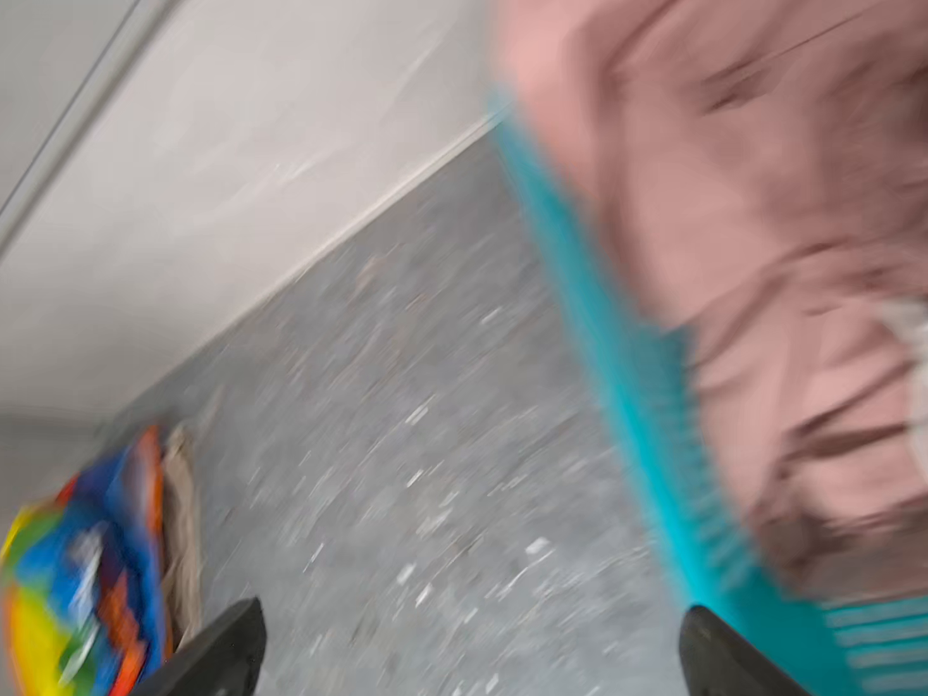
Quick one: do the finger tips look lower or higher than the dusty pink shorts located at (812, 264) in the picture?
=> In the picture, the finger tips appear lower than the dusty pink shorts located at (812, 264).
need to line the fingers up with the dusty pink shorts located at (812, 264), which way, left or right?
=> Right, judging by the image.
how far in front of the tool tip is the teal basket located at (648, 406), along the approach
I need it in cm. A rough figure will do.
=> The teal basket located at (648, 406): 10 centimeters.
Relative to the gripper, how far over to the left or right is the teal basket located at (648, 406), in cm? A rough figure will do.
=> Around 8 centimeters to the right.
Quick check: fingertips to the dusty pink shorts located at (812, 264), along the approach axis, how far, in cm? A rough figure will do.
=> Estimated 14 centimeters.
